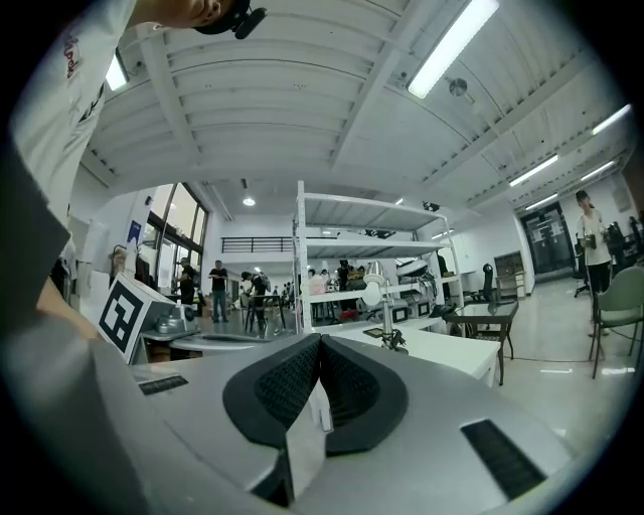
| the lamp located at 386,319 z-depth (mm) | 512 |
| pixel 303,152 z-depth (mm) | 1817 |
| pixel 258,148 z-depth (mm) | 1637 |
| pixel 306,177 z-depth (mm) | 2057 |
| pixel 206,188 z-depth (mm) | 4659 |
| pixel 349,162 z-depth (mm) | 2040 |
